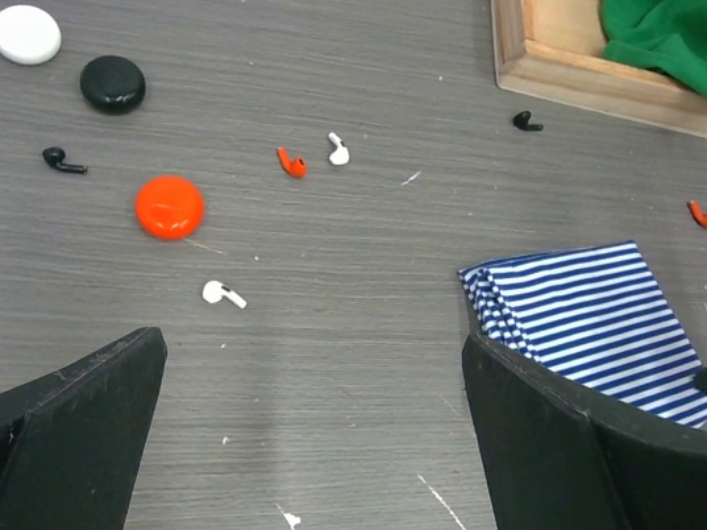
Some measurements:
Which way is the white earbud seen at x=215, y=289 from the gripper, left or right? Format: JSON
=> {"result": "left"}
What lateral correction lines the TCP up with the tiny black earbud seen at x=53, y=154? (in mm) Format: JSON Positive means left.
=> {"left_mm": 194}
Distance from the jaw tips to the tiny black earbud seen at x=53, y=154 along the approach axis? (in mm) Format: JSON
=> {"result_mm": 229}
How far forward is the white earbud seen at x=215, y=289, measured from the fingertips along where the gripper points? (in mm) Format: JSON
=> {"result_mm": 151}
